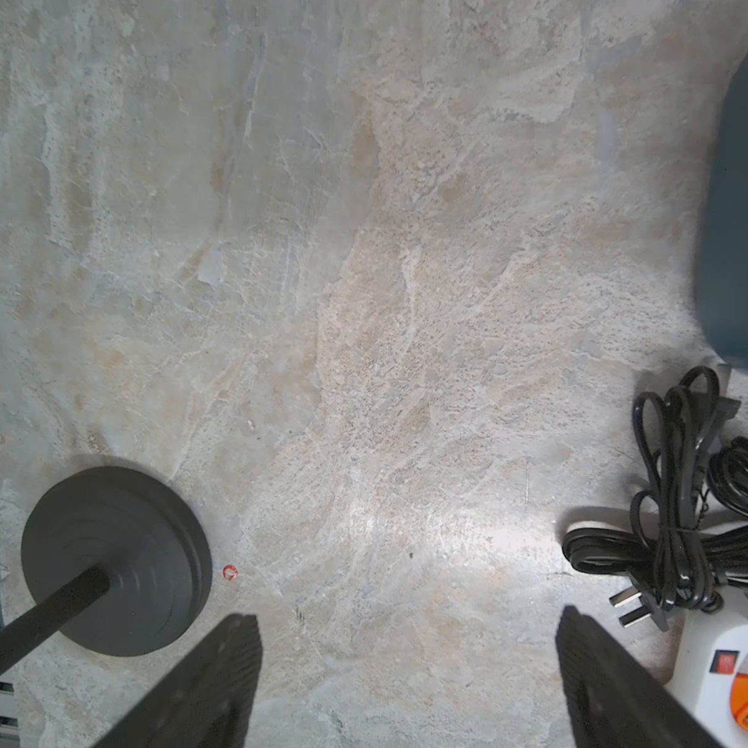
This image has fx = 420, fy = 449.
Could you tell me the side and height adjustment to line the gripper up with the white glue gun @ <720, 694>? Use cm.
15.7 cm to the right, then 13.4 cm down
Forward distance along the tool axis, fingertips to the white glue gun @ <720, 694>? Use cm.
6.1 cm
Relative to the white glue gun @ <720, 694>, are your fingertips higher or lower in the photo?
higher
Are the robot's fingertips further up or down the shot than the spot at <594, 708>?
up
